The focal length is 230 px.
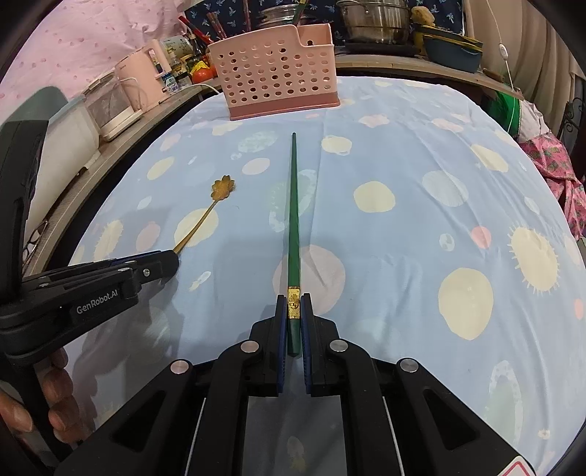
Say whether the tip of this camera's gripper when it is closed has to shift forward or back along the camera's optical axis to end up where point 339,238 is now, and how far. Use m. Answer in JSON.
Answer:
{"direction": "forward", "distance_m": 0.026}

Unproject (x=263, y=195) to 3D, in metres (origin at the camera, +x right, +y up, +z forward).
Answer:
(-0.028, 0.045, 0.196)

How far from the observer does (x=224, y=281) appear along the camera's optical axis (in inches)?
5.98

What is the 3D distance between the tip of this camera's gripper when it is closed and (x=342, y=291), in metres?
0.030

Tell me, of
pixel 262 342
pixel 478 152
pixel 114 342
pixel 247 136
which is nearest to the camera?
pixel 262 342

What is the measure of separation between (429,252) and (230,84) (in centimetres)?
35.3

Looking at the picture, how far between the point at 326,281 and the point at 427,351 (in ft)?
0.248

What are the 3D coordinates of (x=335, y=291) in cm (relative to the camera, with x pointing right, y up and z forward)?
(2.5, -2.7, 13.4)

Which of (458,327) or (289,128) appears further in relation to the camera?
(289,128)

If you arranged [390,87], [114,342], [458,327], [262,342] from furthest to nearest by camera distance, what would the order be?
[390,87] > [114,342] > [458,327] > [262,342]

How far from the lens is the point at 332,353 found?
71mm

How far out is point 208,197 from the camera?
0.212 meters

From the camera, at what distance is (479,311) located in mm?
102

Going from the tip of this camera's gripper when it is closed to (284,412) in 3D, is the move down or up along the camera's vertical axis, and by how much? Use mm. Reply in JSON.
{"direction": "down", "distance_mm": 51}

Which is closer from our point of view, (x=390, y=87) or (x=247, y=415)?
(x=247, y=415)

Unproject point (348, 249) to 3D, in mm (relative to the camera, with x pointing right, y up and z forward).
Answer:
(36, -2, 148)

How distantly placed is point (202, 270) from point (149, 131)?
0.465 metres

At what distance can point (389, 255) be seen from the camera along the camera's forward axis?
139 mm

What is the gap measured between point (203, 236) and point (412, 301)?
0.165 meters

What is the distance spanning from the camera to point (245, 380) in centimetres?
6.3

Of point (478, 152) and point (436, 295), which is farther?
point (478, 152)

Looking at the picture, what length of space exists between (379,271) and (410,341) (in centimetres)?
4.8

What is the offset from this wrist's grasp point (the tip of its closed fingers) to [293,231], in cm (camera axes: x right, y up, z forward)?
(-0.2, 4.6, 2.7)

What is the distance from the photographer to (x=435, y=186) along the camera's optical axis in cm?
16.5

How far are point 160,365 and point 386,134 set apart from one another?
30.6 cm

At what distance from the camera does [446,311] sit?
10.9 cm

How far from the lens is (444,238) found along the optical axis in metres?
0.136
